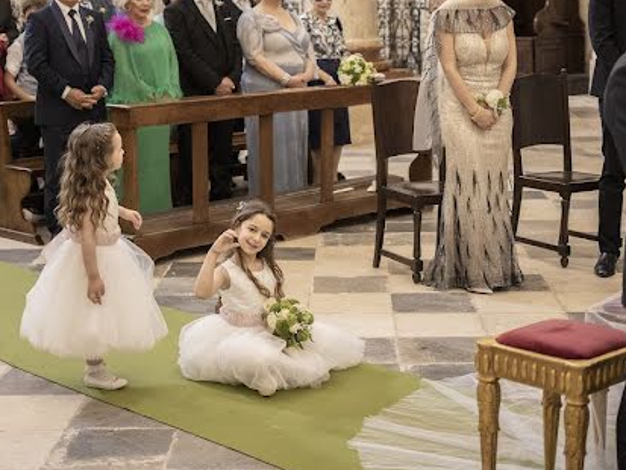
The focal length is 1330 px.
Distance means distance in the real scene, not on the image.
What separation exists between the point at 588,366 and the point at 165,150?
4986mm

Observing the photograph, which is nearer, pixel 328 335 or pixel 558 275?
pixel 328 335

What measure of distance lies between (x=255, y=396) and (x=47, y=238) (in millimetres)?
3392

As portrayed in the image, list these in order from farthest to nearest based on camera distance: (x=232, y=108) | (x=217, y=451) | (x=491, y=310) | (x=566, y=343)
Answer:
(x=232, y=108), (x=491, y=310), (x=217, y=451), (x=566, y=343)

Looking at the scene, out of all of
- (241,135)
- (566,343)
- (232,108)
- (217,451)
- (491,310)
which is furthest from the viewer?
(241,135)

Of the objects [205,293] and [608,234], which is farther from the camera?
[608,234]

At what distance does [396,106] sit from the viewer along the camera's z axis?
22.7ft

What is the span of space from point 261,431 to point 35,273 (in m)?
2.94

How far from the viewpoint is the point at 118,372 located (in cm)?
543

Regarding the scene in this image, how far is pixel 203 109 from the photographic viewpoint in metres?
7.37

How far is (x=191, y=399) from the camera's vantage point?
5.06 metres

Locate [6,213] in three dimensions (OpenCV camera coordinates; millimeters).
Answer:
(-1901, -138, 8263)

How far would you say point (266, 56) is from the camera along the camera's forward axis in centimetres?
825

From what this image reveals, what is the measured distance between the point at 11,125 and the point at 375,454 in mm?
6352

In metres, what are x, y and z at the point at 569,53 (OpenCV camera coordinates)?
(2.94, -2.08, 15.13)

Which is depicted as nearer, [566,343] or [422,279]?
[566,343]

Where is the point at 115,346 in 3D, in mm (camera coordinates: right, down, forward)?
(-742, 418, 5045)

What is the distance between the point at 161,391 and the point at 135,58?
334cm

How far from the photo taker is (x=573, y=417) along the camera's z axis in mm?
3536

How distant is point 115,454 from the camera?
4.52 m

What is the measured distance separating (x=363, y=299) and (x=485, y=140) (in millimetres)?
979

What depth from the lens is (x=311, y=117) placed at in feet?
28.9

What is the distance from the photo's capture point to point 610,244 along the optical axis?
22.5ft
